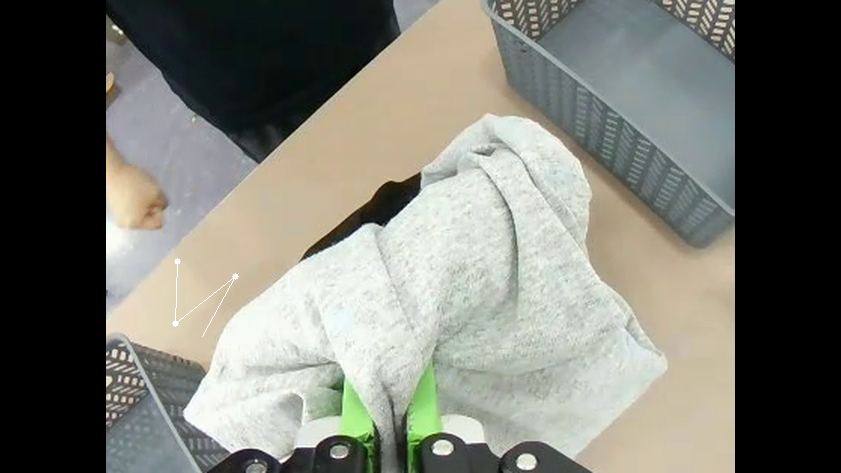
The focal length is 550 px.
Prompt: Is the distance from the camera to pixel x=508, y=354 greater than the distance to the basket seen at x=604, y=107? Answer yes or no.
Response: no

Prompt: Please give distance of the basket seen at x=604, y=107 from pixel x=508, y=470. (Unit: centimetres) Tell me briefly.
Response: About 38.3 cm apart.

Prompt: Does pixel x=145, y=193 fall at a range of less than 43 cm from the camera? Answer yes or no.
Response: no

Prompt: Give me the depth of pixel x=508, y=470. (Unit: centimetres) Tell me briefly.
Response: About 9.3 cm.

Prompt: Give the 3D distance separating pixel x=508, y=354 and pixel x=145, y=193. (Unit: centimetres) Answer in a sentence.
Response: I get 59.6 cm.

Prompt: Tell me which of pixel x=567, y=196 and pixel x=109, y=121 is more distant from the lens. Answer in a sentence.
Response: The more distant is pixel x=109, y=121.

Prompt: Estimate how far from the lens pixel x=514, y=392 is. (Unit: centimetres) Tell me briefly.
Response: Estimated at 15.8 cm.

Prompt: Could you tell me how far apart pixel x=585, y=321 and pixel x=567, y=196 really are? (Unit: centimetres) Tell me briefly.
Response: Close to 3.8 cm.

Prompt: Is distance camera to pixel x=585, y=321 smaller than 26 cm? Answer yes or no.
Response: yes

